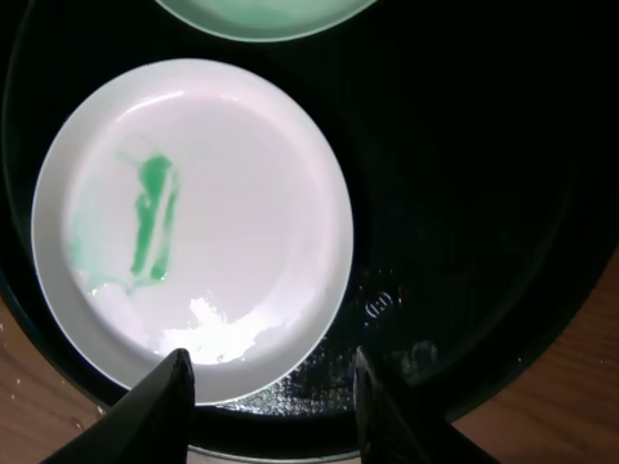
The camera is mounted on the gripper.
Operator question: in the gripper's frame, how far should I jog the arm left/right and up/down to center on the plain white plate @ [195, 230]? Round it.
Left: 4 cm, then down: 3 cm
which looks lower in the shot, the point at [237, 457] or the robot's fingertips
The point at [237, 457]
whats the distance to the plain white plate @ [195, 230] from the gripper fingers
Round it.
Around 15 cm
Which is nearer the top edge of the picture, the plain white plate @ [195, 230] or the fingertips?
The plain white plate @ [195, 230]
